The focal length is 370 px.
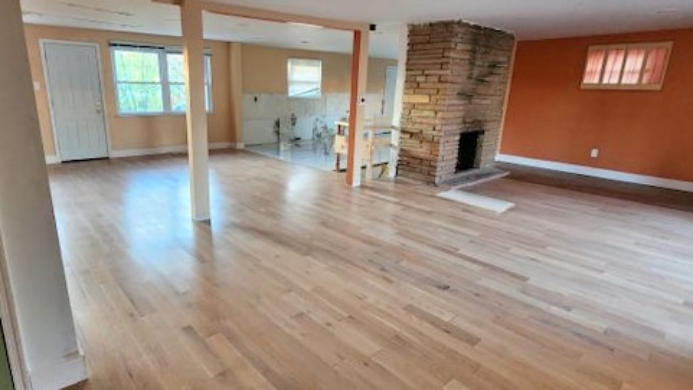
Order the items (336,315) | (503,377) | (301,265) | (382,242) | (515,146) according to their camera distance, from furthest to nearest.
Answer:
(515,146)
(382,242)
(301,265)
(336,315)
(503,377)

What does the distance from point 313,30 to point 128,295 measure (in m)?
5.13

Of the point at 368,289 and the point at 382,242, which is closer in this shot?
the point at 368,289

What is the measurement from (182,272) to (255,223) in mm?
1208

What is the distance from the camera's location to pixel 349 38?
7.20 m

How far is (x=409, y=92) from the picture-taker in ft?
19.5

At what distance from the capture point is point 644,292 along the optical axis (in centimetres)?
309

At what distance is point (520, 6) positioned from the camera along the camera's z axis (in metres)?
4.27

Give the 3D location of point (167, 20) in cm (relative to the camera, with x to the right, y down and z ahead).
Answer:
(-266, -257, 520)

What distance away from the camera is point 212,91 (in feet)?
26.0

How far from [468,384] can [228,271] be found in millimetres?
1877

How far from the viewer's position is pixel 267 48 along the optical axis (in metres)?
8.58

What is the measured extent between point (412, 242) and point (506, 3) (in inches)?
107

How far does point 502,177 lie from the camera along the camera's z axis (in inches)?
265

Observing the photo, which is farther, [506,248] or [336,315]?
[506,248]

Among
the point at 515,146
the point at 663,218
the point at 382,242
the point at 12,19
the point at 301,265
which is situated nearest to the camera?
the point at 12,19

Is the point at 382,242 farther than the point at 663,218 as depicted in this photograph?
No

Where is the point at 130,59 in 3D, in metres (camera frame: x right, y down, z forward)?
(-4.19, -2.61, 6.73)

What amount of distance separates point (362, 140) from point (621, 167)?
452cm

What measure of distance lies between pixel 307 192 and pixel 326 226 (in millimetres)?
1357

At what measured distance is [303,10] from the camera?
14.1ft

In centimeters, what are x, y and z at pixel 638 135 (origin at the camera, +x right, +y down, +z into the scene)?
(470, -97, 660)

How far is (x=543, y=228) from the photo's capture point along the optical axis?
14.3 feet
